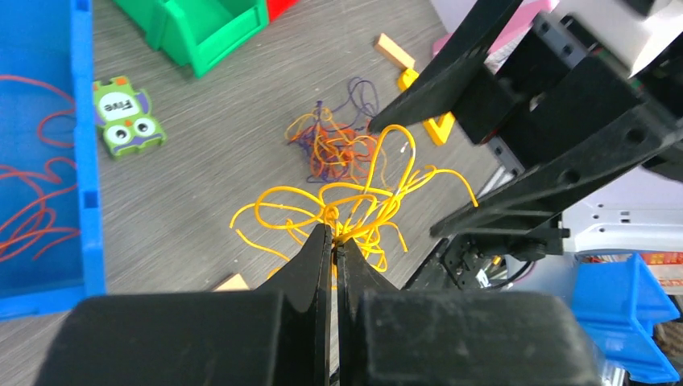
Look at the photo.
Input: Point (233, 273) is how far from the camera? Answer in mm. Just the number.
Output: 359
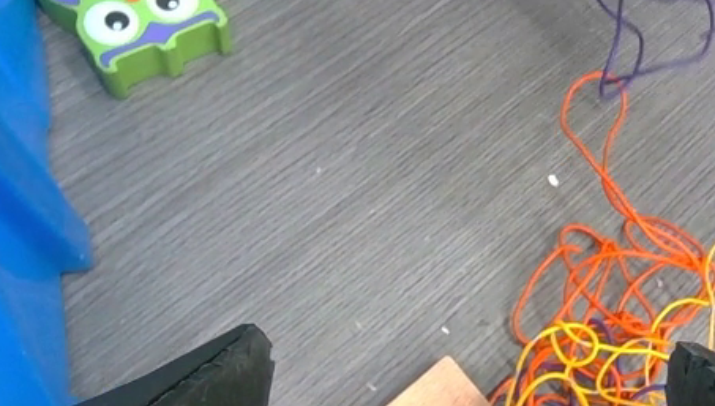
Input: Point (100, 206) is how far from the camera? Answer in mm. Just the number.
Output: 260
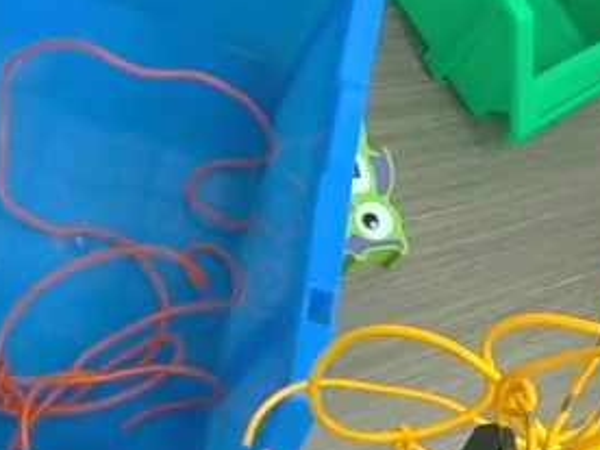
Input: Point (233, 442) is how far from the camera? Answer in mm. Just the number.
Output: 339
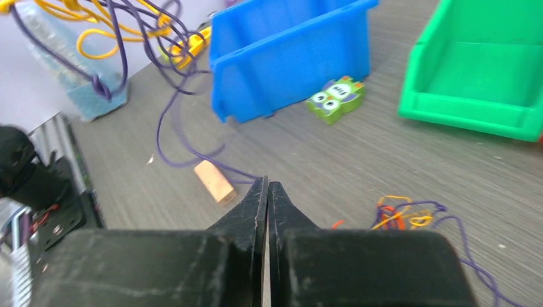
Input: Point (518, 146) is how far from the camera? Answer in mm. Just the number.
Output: 270
